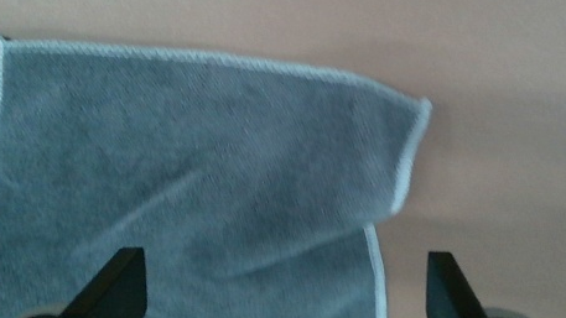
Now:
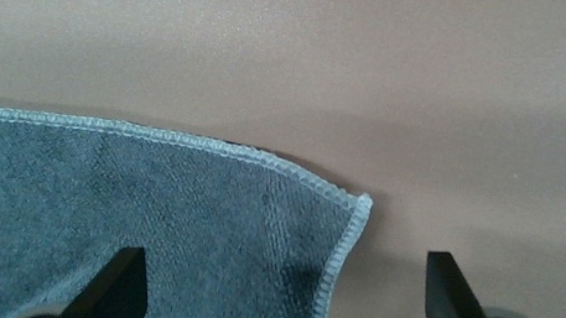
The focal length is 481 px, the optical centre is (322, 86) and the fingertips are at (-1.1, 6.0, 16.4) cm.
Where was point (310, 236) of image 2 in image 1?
[389, 131]
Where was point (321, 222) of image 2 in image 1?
[395, 121]
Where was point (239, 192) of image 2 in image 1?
[323, 104]
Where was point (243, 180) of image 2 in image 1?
[327, 95]
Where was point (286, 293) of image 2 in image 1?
[377, 171]
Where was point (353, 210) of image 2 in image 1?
[419, 112]
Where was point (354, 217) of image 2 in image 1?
[420, 116]
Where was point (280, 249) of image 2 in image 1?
[368, 141]
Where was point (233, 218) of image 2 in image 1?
[318, 125]
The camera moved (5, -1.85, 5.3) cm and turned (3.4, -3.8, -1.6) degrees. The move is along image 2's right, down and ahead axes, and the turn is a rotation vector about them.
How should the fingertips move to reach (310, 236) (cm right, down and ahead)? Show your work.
Match in image 1: (389, 131)
Lens distortion: small
Without the rotation = (389, 131) rotated by (-3.4, 3.8, 1.6) degrees = (421, 163)
Parallax in x = 421 − 310 = 111 px
Pixels from centre = 421 − 322 = 99 px
Depth = (focal length × move right − pixels from centre × move ahead) / parallax = (481 × 5 − 99 × 5.3) / 111 = (2405 − 524.7) / 111 = 1880.3 / 111 = 16.9 cm
Right of the camera = (x − centre x) × depth / focal length = (310 − 322) × 16.9 / 481 = -0.4 cm
Down from the camera = (y − centre y) × depth / focal length = (236 − 86) × 16.9 / 481 = 5.3 cm
From the fingertips = (right, down, depth) − fingertips = (-0.4, 5.3, 16.9) − (-1.1, 6.0, 16.4) = (0.7, -0.7, 0.5) cm
Between the fingers? maybe
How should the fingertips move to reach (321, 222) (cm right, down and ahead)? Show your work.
Match in image 1: (395, 121)
Lens distortion: small
Without the rotation = (395, 121) rotated by (-3.4, 3.8, 1.6) degrees = (427, 153)
Parallax in x = 427 − 321 = 106 px
Pixels from centre = 427 − 322 = 105 px
Depth = (focal length × move right − pixels from centre × move ahead) / parallax = (481 × 5 − 105 × 5.3) / 106 = (2405 − 556.5) / 106 = 1848.5 / 106 = 17.4 cm
Right of the camera = (x − centre x) × depth / focal length = (321 − 322) × 17.4 / 481 = 0.0 cm
Down from the camera = (y − centre y) × depth / focal length = (222 − 86) × 17.4 / 481 = 4.9 cm
From the fingertips = (right, down, depth) − fingertips = (0.0, 4.9, 17.4) − (-1.1, 6.0, 16.4) = (1.1, -1.1, 1.0) cm
Between the fingers? maybe
